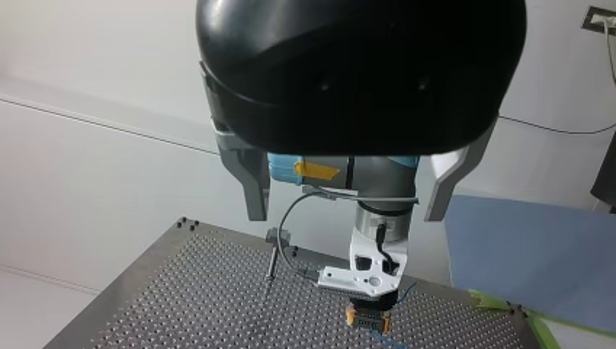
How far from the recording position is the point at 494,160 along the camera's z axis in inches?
62.50

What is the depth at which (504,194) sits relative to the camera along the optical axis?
1.621 meters

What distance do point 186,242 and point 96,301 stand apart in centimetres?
25.5

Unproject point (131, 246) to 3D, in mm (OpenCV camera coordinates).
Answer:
(-667, 214, 1627)

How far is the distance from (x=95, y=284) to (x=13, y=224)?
0.370 meters

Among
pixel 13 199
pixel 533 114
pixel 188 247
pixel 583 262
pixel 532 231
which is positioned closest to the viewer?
pixel 188 247

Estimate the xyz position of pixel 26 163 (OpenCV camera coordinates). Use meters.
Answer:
(-1.008, -0.087, 1.561)

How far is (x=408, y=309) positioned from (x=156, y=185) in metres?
0.992

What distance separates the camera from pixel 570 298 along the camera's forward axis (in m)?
1.098

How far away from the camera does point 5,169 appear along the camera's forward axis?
1583 mm

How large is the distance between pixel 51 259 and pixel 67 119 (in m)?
0.576

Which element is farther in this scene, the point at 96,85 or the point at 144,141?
the point at 96,85

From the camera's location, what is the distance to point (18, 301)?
5.375 feet

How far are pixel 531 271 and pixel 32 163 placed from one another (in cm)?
163.6

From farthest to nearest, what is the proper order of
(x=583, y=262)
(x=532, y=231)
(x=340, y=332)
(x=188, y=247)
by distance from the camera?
(x=532, y=231) > (x=583, y=262) > (x=188, y=247) > (x=340, y=332)

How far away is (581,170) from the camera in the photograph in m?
1.560

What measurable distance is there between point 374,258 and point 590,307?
82.3 centimetres

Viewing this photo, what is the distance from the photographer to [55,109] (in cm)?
148.2

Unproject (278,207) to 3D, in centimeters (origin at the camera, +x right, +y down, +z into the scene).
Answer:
(-11.7, 6.4, 148.8)

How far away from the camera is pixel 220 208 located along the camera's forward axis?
4.975ft

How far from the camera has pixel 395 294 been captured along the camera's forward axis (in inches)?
24.60

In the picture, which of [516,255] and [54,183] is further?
[54,183]

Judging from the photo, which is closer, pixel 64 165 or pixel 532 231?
pixel 532 231
